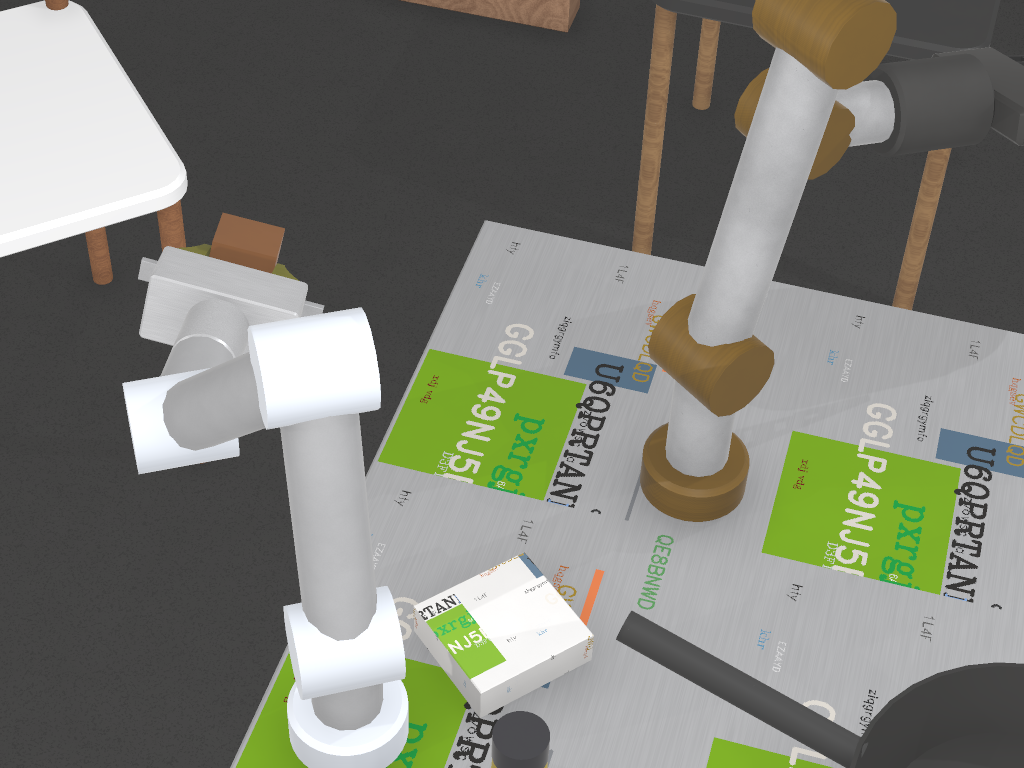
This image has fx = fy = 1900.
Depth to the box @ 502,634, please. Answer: roughly 1.28 meters
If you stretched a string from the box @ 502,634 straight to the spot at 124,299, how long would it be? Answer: roughly 1.51 meters
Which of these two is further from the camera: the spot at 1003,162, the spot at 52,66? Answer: the spot at 1003,162
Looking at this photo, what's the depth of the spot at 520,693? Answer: roughly 1.27 meters
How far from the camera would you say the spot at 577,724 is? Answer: roughly 1.26 meters
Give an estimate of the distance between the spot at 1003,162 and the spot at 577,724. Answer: roughly 1.91 meters
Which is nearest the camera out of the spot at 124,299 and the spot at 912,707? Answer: the spot at 912,707
